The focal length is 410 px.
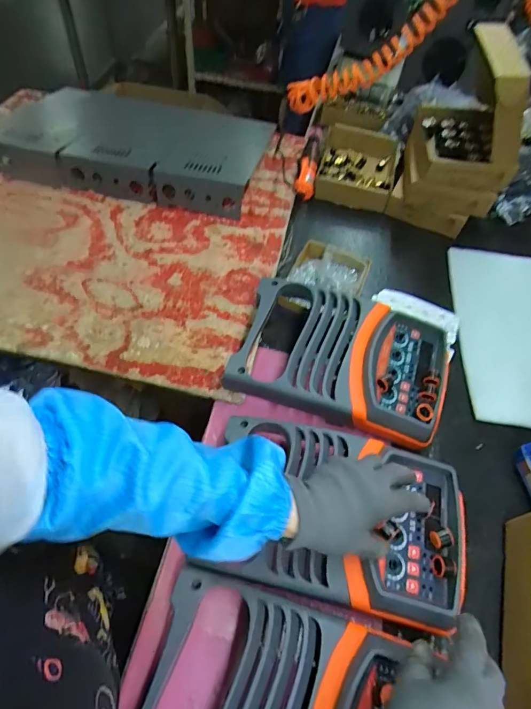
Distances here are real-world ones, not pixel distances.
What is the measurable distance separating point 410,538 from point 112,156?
0.930m

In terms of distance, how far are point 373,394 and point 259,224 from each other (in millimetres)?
507

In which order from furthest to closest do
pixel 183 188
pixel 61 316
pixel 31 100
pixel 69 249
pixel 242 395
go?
pixel 31 100, pixel 183 188, pixel 69 249, pixel 61 316, pixel 242 395

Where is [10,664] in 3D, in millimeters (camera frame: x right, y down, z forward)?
(-129, 156, 206)

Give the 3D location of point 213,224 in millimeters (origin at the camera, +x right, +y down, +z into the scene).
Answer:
(-114, -286, 900)

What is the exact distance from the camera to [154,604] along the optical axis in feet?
1.594

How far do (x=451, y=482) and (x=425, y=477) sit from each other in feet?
0.101

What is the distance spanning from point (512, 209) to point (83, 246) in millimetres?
941

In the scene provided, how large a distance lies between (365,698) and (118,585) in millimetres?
316

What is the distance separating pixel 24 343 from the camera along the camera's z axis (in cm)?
68.0

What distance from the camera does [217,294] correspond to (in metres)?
0.780

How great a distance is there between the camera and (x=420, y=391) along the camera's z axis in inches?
23.79

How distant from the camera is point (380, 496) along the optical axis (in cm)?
41.1

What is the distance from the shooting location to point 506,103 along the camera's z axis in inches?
28.18

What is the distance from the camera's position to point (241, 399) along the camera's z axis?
65.3 cm

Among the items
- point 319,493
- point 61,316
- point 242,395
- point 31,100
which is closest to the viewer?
point 319,493

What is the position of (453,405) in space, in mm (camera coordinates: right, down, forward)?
(307, 84, 668)

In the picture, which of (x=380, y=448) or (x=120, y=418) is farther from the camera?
(x=380, y=448)

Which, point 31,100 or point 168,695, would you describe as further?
point 31,100

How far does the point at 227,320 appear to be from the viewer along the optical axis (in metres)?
0.742

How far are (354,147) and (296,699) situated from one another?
1.140 meters

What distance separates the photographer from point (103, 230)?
0.876m

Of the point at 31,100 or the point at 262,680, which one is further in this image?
the point at 31,100
